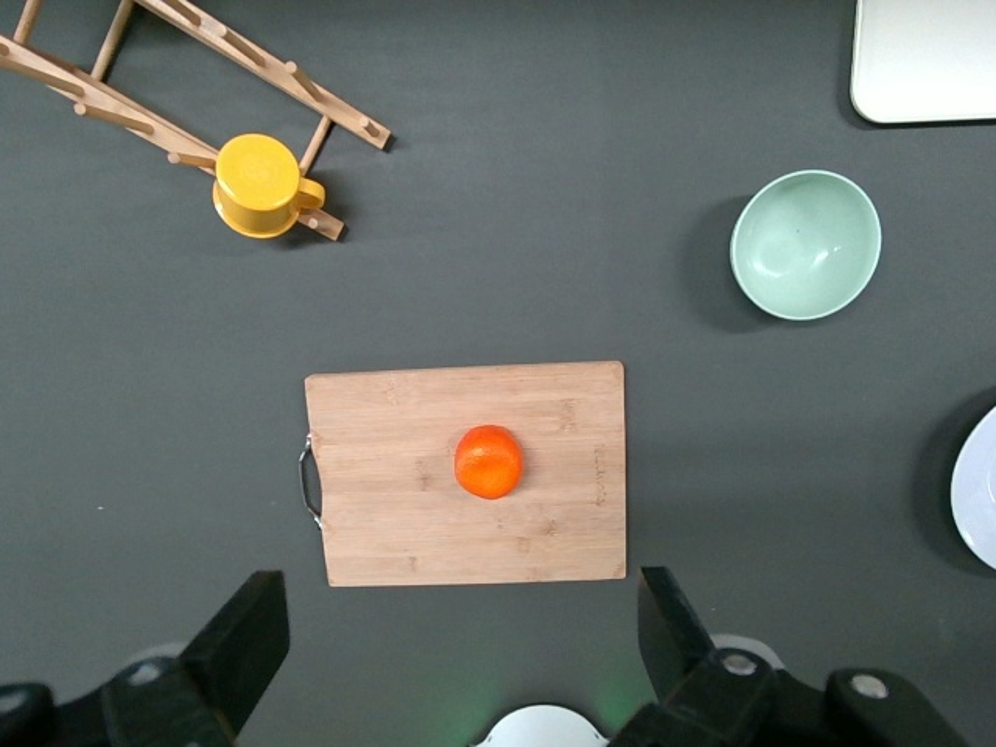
- Which half of a non-mirrored copy of this photo contains the yellow cup, right or left?
[A] left [B] right
- A
- With image rows numbered from the top starting at zero, is the row number of the yellow cup smaller than that of the orange near 489,452?
[A] no [B] yes
- B
- If you stood beside the camera facing the same way as the lens, which side is the yellow cup on, right or left?
[A] right [B] left
- B
